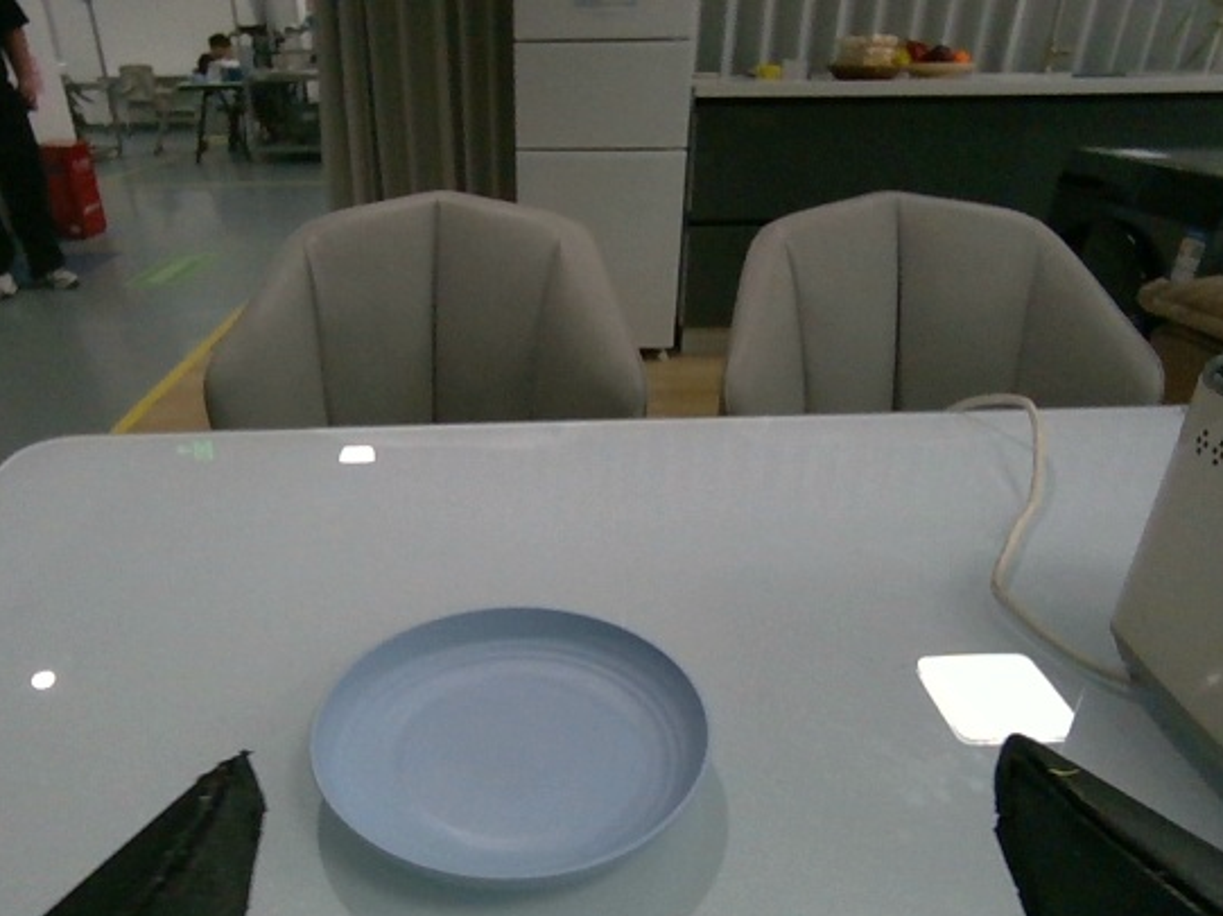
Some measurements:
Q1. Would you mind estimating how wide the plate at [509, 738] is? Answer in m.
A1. ~0.193 metres

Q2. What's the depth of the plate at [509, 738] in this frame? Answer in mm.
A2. ~472 millimetres

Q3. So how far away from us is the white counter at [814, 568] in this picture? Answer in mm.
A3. ~622 millimetres

